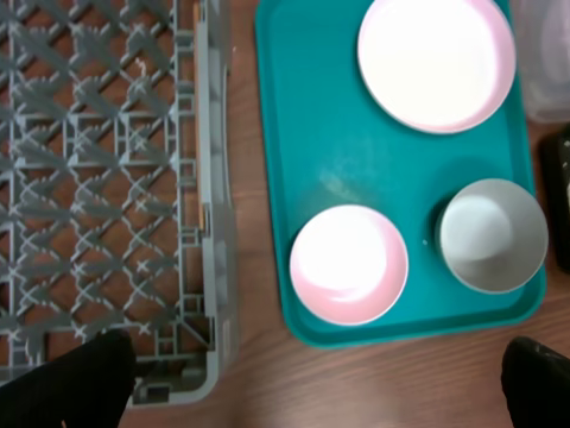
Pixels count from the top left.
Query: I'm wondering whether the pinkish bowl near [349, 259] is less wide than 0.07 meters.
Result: No.
